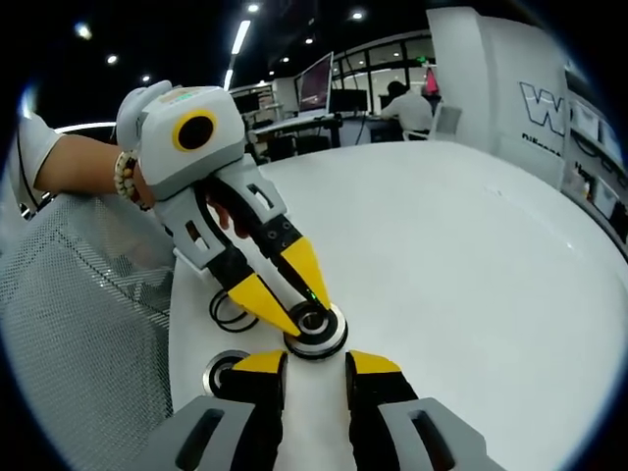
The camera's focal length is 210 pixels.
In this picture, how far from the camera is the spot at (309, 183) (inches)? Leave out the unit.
14.7
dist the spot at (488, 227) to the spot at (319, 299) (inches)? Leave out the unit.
10.6
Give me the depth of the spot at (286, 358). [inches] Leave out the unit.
4.2
